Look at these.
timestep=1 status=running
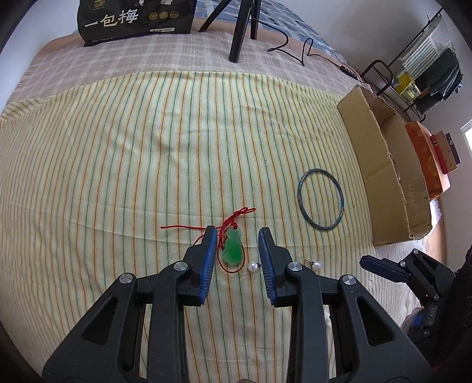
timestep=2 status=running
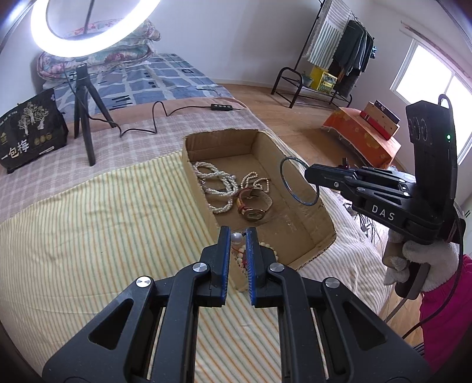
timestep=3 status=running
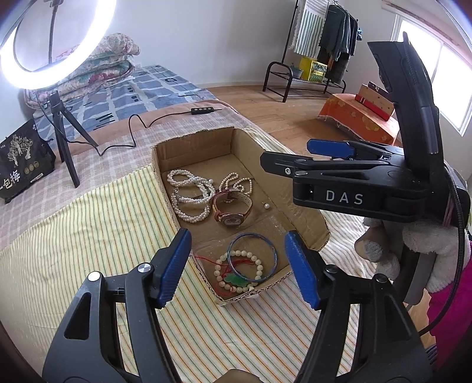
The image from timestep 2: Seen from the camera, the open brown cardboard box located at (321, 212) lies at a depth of 27 centimetres.
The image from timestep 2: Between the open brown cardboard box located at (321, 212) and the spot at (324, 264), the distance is 9 centimetres.
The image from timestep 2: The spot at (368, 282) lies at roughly 26 centimetres from the camera.
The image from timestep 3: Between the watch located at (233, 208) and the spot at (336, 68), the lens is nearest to the watch located at (233, 208).
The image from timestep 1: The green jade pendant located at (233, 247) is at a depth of 14 centimetres.
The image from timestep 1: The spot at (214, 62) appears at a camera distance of 22 centimetres.
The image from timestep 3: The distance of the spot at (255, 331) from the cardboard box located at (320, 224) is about 16 centimetres.
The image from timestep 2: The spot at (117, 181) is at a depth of 26 centimetres.
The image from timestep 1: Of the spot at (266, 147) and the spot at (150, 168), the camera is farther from the spot at (266, 147).
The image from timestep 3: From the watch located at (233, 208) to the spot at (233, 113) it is 33 centimetres.
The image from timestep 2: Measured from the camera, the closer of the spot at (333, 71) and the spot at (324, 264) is the spot at (324, 264).
